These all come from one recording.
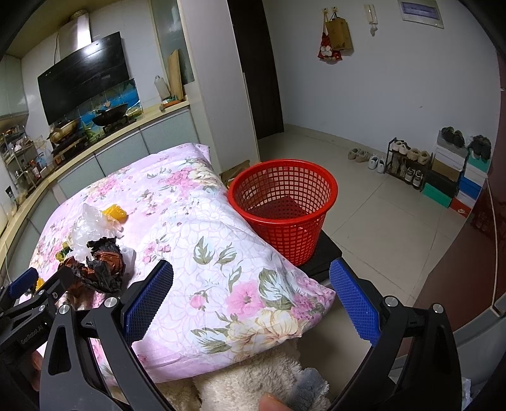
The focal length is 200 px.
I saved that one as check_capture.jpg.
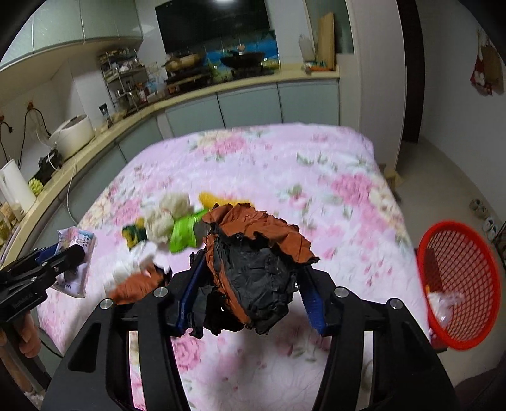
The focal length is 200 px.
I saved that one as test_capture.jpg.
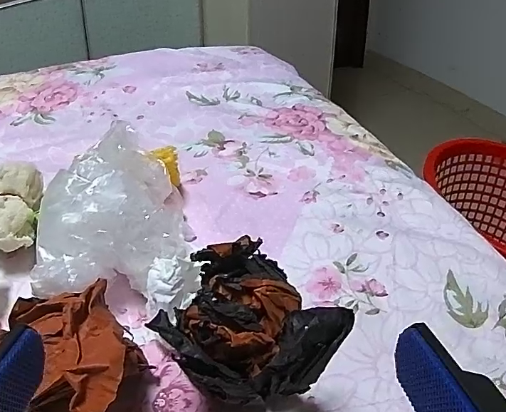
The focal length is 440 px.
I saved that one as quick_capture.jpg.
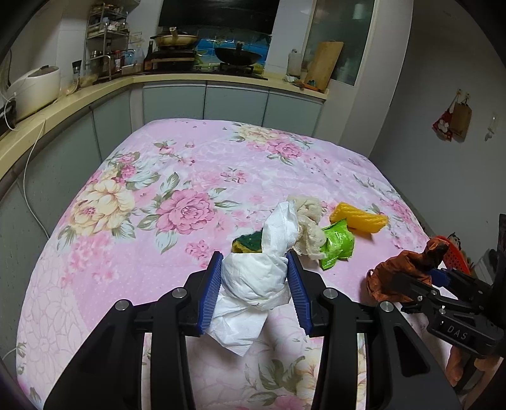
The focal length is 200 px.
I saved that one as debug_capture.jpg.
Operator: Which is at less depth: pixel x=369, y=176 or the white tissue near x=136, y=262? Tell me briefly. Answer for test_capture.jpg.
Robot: The white tissue near x=136, y=262, by the look of it.
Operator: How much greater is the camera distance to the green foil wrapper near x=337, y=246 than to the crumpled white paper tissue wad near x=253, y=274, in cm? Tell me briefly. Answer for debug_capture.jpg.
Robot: Just about 10.4 cm.
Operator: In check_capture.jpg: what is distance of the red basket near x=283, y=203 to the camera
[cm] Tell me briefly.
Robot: I'd say 48.9 cm.
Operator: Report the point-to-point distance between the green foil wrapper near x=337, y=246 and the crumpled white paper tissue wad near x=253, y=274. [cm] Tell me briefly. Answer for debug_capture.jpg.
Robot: ~14.2 cm
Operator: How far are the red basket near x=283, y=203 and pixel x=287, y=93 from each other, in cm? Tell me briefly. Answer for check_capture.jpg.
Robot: About 222.7 cm.
